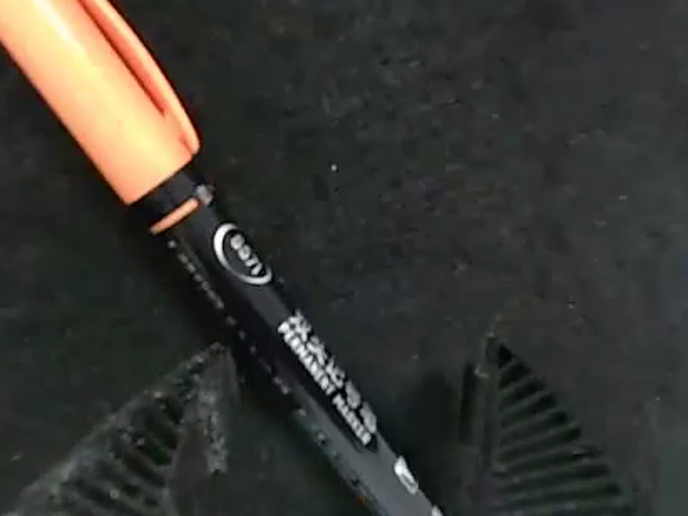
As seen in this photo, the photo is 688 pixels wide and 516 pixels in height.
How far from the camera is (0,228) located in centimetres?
11.8

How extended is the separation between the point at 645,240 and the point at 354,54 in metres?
0.07

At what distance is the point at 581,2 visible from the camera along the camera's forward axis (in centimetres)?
14.3

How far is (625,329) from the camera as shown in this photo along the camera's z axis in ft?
0.49

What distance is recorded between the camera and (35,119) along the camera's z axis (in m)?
0.12

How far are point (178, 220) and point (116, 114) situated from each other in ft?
0.06

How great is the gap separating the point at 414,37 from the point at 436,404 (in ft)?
0.22

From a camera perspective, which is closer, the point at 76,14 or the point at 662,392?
the point at 76,14

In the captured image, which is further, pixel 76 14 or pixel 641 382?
pixel 641 382

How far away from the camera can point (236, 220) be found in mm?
128

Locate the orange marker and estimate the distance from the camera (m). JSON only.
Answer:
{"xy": [263, 300], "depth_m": 0.116}

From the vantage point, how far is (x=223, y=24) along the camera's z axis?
12.5cm

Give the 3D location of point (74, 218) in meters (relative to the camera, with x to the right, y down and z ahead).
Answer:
(-0.044, -0.006, 0.121)

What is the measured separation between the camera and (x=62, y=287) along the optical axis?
0.398ft

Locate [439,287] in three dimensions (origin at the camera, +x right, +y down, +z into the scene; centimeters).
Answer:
(1.7, 0.5, 13.9)

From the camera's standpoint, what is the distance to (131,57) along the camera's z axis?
0.11 metres
